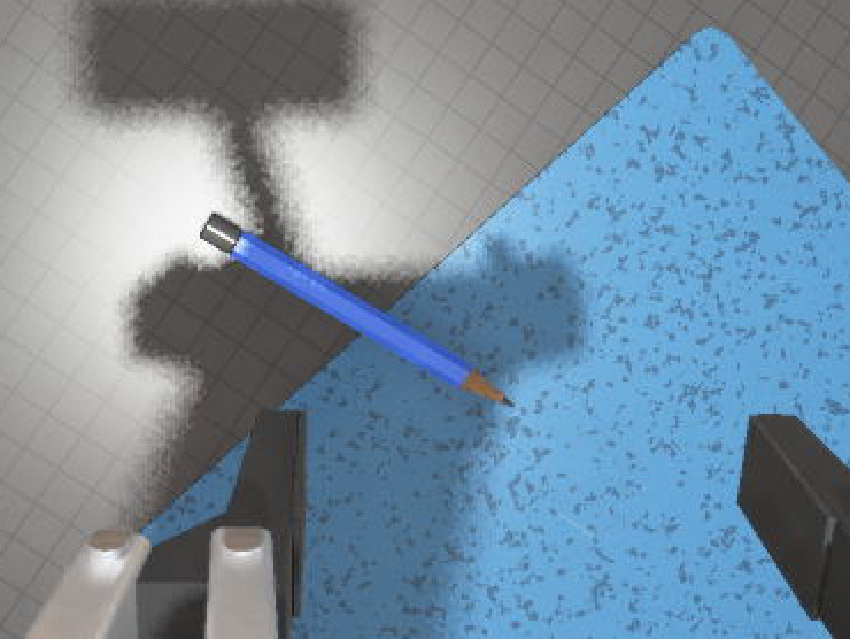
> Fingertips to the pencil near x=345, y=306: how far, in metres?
0.204 metres.
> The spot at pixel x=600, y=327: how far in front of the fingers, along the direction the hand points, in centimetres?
20.9 centimetres.
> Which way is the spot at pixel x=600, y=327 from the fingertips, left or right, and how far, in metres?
Right: 0.066 metres.
